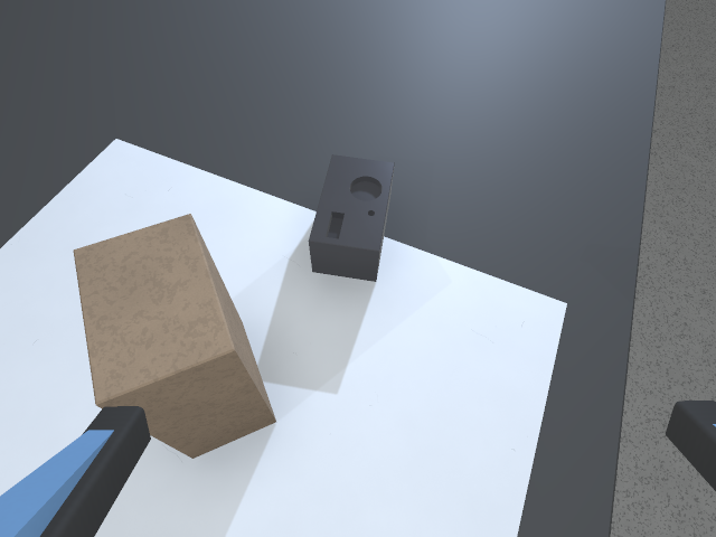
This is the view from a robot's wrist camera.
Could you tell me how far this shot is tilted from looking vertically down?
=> About 32 deg.
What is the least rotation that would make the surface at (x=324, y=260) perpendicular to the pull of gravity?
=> About 90 deg.
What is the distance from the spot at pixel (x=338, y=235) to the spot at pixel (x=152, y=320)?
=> About 6 inches.
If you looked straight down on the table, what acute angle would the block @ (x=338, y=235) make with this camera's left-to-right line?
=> About 81 deg.
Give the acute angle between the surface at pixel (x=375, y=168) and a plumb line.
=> About 90 deg.
